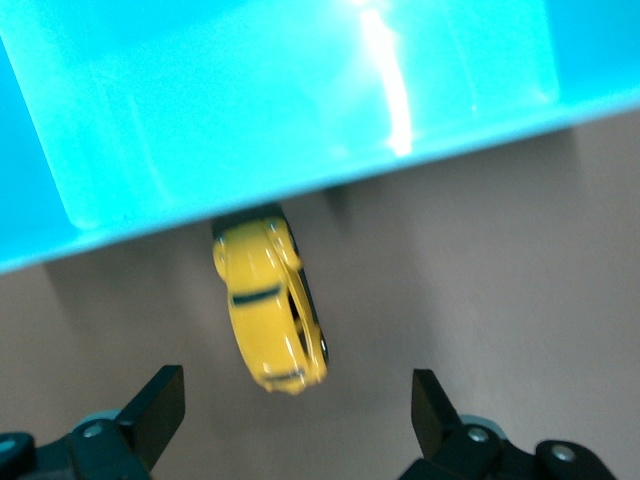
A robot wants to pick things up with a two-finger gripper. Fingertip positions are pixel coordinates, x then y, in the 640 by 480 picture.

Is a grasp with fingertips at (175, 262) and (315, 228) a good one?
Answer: No

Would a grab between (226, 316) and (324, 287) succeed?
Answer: Yes

